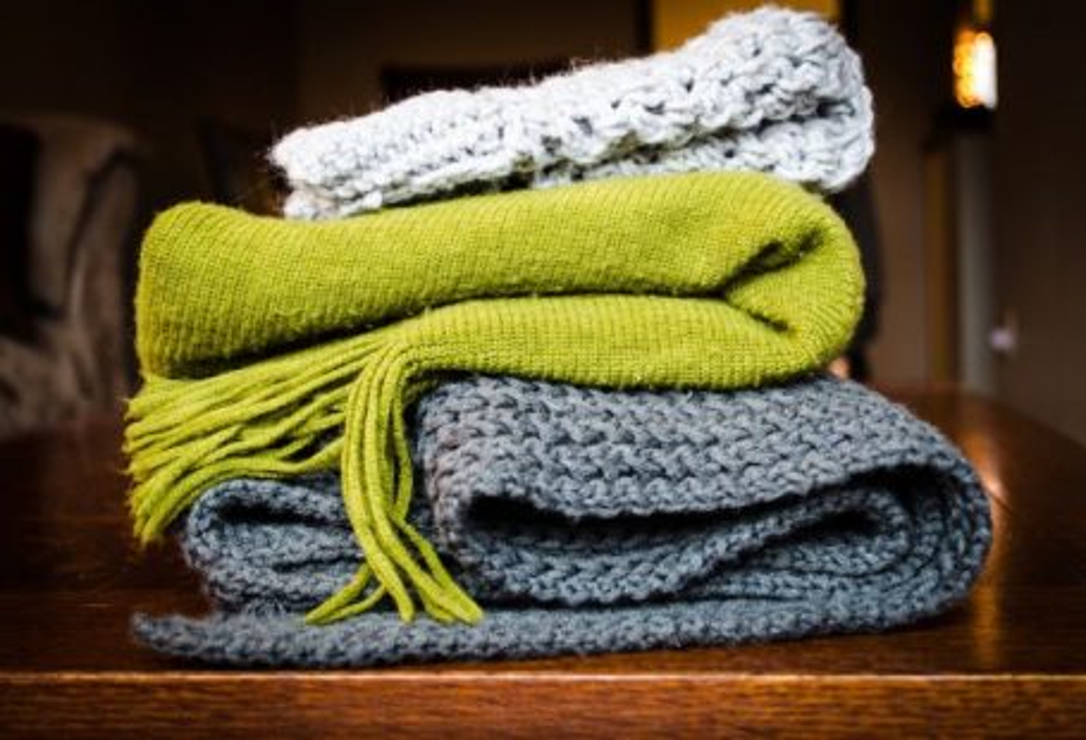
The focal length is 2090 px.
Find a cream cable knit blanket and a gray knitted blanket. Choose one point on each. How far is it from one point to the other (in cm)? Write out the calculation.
Cream cable knit blanket: pixel (607, 122), depth: about 91.2 cm
Gray knitted blanket: pixel (607, 528), depth: about 85.3 cm
Offset in the image plane: about 17.3 cm
Depth offset = 91.2 - 85.3 = 5.9 cm
Total distance = sqrt(offset in the image plane^2 + depth offset^2) = sqrt(17.3^2 + 5.9^2) = 18.3 cm
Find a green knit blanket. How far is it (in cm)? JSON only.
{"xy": [457, 304], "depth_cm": 88.6}
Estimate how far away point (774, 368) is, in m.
0.867
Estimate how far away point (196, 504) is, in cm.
88.1
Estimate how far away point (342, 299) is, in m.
0.878
